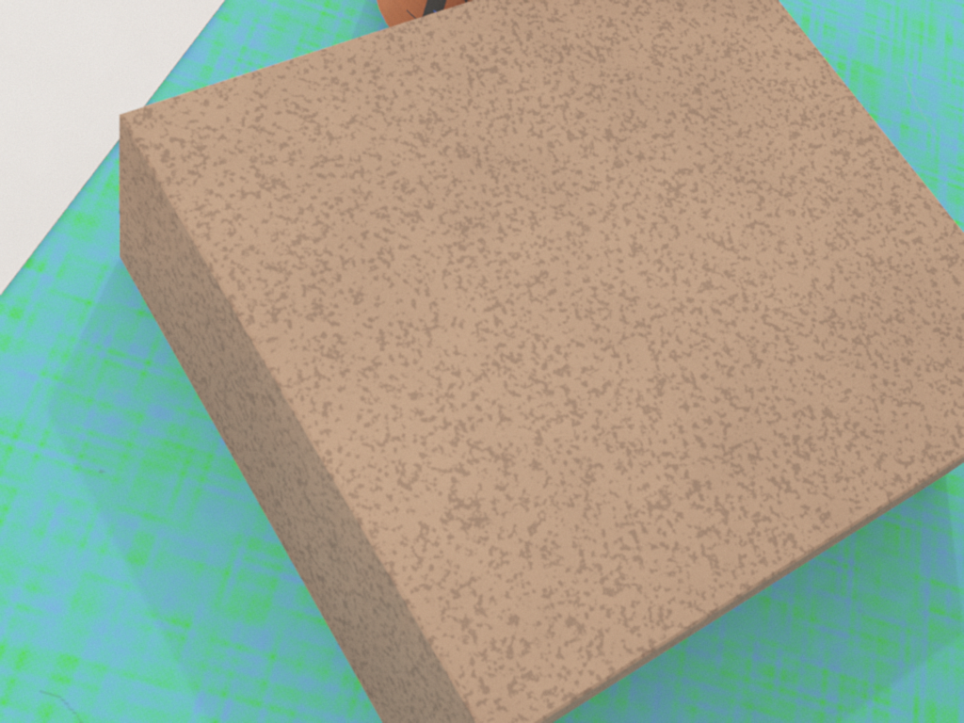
camera-to-spot at pixel column 427, row 202 distance - 0.367 m
measured depth of the spot at pixel column 948, row 203 - 0.524 m
depth separation the spot at pixel column 577, row 534 to the spot at pixel column 404, row 31 - 0.062 m
depth at the spot at pixel column 755, row 479 - 0.352 m
depth of the spot at pixel column 315, row 556 - 0.365 m
measured depth of the spot at pixel column 742, row 360 - 0.369 m
